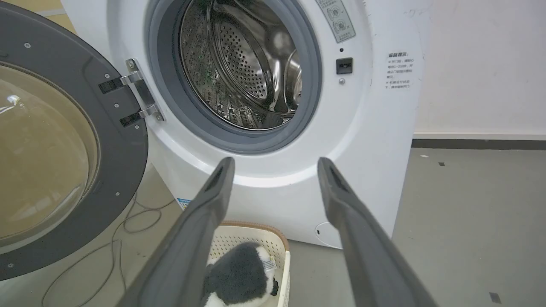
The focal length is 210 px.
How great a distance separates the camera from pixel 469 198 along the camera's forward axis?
618 millimetres

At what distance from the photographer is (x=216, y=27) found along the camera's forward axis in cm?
65.1

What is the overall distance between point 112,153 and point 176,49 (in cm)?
25.3

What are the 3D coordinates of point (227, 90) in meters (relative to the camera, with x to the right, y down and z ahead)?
(-0.144, -0.196, 0.673)

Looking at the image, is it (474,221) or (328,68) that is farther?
(474,221)

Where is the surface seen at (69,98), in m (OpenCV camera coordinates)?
(-0.361, -0.095, 0.360)

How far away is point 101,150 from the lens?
40.7 cm

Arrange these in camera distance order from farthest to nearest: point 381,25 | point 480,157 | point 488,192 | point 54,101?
point 480,157 → point 488,192 → point 54,101 → point 381,25

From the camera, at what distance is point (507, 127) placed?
2.268 ft

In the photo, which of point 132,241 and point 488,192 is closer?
point 488,192

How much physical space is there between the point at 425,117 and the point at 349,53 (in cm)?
66.6

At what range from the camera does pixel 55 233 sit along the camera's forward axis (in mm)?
382

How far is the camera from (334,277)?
20.47 inches

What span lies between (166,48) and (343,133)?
37.5 centimetres

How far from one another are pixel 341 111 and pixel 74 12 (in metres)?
0.53

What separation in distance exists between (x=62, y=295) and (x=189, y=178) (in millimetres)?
579

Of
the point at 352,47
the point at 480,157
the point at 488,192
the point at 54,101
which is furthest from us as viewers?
the point at 480,157

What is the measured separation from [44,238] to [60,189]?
10.8cm

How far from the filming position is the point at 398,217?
61.9 centimetres

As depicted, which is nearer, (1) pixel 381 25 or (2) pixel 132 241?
(1) pixel 381 25

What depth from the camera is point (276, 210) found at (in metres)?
0.53

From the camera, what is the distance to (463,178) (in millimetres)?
684

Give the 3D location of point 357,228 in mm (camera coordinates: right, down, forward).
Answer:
(30, 27, 74)
